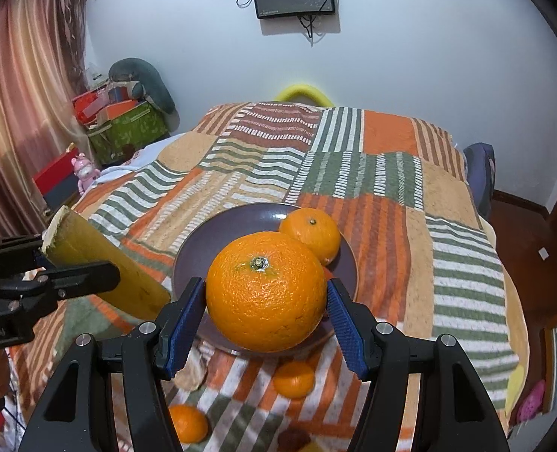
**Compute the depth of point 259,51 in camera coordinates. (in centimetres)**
approximately 101 cm

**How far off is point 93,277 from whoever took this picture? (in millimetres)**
approximately 94 mm

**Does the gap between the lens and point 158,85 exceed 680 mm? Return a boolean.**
true

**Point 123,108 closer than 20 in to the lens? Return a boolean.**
false

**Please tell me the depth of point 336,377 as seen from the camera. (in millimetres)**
approximately 166 mm

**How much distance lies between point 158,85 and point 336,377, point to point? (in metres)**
approximately 1.67 m

